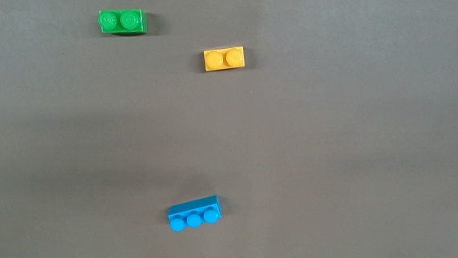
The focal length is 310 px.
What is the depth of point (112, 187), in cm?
59.5
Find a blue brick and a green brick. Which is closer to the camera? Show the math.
Blue brick: pixel (197, 211), depth ≈ 57.5 cm
Green brick: pixel (115, 21), depth ≈ 45.3 cm
Compare the depths: 45.3 < 57.5
Closer to the camera: green brick
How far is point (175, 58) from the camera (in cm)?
52.1
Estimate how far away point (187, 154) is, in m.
0.578
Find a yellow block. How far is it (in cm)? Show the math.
Position in the image: (217, 58)
Edges: (205, 60), (243, 56)
Size in pixels = √((243 - 205)² + (60 - 56)²) = 38 px
Actual size ≈ 6.0 cm
Depth = focal length · actual size / size in pixels = 310 · 6.0 / 38 = 48.9 cm
